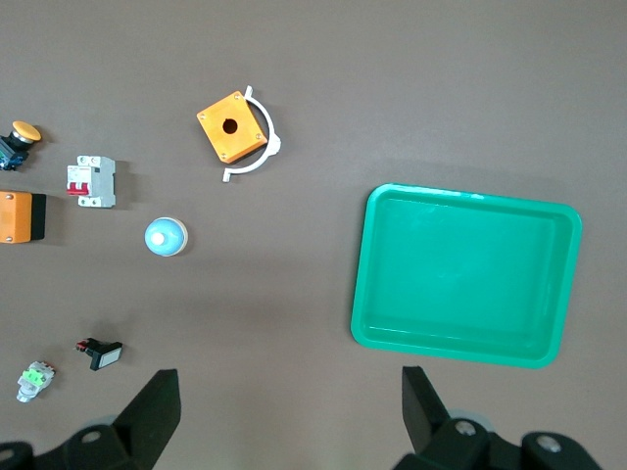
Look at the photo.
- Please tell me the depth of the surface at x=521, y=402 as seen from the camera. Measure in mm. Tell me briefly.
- Around 632 mm.
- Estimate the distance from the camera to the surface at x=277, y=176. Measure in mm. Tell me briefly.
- Looks like 608 mm.
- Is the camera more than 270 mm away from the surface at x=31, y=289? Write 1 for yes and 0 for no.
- 1
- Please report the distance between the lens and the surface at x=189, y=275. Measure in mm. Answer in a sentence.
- That's 630 mm.
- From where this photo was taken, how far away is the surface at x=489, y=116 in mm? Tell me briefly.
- Around 587 mm.
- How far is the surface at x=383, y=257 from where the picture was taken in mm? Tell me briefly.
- Roughly 614 mm.
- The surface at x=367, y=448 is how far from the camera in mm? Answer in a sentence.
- That's 650 mm.
